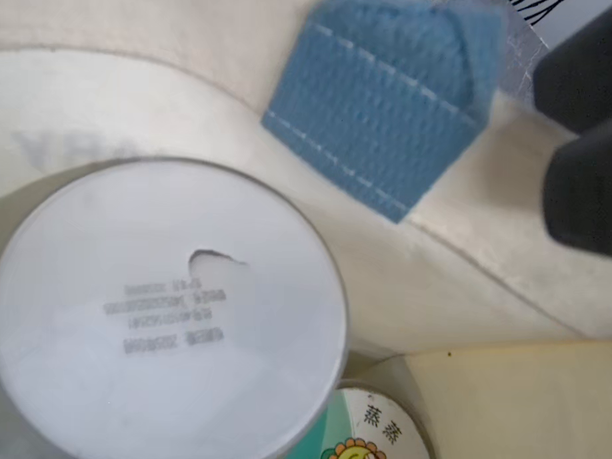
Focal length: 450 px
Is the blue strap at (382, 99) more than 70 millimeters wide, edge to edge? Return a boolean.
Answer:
False
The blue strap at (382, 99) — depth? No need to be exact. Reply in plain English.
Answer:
In this image, the depth of the blue strap at (382, 99) is roughly 4 inches.
